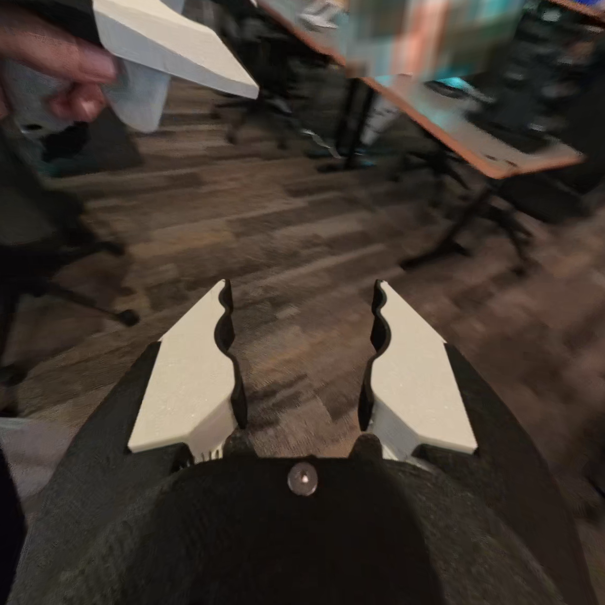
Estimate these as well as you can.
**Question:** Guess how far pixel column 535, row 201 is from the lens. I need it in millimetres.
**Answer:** 1403 millimetres

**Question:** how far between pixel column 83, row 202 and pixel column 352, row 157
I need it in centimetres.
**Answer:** 181.4 centimetres

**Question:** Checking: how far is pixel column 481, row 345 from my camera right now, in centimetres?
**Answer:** 138.4 centimetres

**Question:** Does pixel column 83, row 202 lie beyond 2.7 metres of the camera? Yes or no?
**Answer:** No

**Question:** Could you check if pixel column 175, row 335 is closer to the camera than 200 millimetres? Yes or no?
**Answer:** Yes

